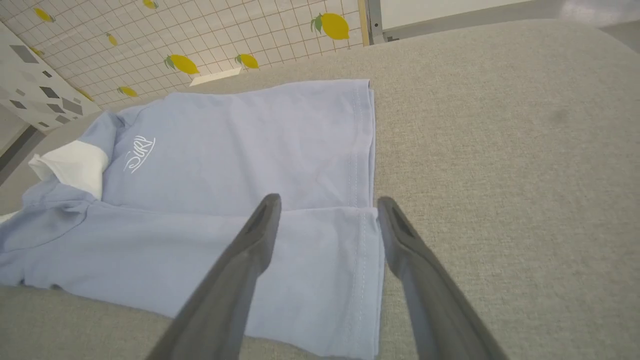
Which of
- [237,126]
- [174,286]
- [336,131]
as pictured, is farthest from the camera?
[237,126]

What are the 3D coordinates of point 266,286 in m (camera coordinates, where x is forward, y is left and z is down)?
(0.199, 0.044, 0.086)

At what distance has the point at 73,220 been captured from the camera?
11.24 inches

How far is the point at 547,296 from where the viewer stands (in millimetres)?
156

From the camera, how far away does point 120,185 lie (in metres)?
0.314

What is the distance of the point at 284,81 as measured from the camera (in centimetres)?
36.8

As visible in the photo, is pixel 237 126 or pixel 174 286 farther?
pixel 237 126

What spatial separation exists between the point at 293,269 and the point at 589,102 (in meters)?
0.313

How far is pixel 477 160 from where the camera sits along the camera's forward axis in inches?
8.43

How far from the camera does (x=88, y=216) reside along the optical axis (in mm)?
287

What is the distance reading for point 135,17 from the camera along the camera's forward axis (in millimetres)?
808

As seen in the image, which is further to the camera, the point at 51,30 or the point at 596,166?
the point at 51,30

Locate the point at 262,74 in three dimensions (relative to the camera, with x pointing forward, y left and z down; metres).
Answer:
(0.404, 0.096, -0.172)

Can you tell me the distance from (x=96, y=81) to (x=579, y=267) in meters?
1.517

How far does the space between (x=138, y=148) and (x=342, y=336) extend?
0.353 m

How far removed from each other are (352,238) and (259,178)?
118mm

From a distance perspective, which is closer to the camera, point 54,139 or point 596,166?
point 596,166

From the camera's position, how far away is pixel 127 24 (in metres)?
0.825

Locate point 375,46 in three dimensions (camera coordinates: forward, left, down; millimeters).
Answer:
(378, -84, -204)

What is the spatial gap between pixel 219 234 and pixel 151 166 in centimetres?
16.6

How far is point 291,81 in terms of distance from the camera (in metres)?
0.364

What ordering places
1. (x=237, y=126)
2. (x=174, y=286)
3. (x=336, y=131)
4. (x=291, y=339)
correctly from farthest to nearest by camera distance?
(x=237, y=126), (x=336, y=131), (x=174, y=286), (x=291, y=339)

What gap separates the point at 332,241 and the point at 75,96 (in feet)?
5.015
